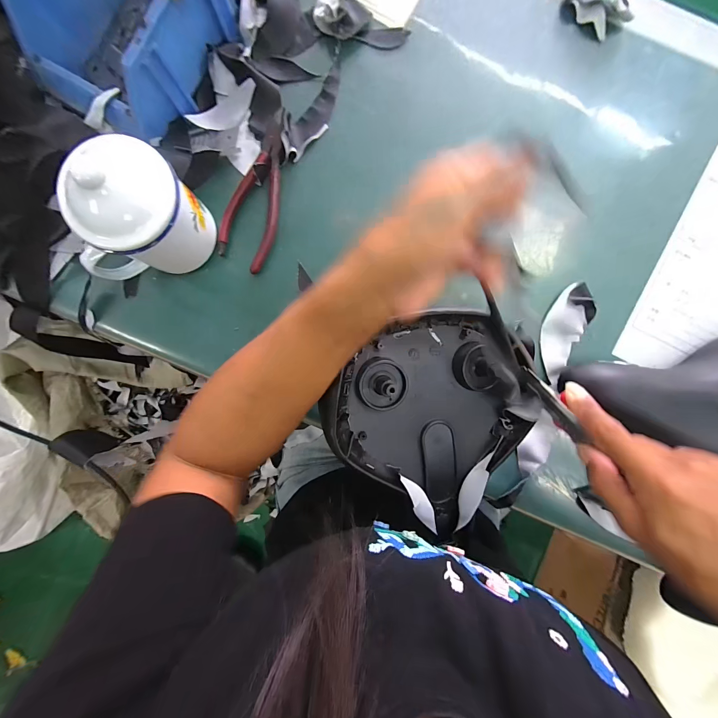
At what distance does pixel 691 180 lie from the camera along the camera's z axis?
325 millimetres

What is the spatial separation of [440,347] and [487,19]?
1.152 feet

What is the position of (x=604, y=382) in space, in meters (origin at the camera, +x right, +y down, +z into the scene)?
(0.225, 0.022, 0.286)

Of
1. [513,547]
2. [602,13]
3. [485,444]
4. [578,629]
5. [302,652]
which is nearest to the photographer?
[302,652]

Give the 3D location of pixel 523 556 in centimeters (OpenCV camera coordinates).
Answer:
(58.8, 70.4, 111.5)

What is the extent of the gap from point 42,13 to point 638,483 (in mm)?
584

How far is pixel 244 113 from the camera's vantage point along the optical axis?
31.8 cm

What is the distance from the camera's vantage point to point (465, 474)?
278 mm

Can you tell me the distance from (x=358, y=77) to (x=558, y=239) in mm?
265

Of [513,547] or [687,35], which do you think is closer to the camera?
[687,35]

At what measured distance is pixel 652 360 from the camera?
32.5cm

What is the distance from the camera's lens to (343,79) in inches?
12.59

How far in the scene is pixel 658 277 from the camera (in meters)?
0.325

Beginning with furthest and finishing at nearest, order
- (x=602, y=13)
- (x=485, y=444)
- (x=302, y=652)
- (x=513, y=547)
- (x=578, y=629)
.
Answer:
(x=513, y=547), (x=602, y=13), (x=485, y=444), (x=578, y=629), (x=302, y=652)

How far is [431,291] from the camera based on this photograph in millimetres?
192

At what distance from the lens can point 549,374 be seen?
32.1 centimetres

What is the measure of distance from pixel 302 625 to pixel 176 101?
419mm

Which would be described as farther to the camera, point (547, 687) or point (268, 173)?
point (268, 173)

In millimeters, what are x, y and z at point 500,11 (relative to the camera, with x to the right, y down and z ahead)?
(146, -360, 324)

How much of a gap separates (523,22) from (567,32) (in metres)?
0.047

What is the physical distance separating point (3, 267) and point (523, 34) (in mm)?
583

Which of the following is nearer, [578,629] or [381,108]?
[578,629]

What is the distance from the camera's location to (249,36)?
309 mm
